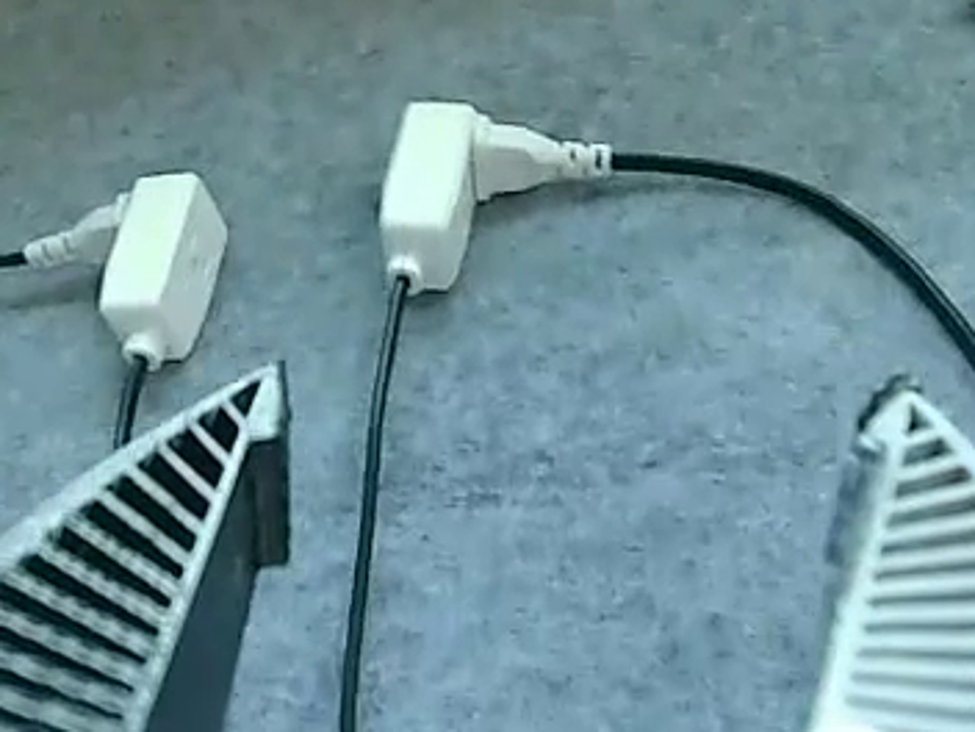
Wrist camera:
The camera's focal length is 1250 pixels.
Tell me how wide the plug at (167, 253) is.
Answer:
1.2 inches
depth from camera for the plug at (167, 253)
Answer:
13.4 inches
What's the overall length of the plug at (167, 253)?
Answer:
2.2 inches
